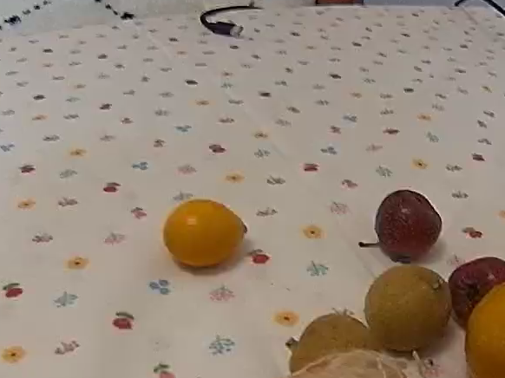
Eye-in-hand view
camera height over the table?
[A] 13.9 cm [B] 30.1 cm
A
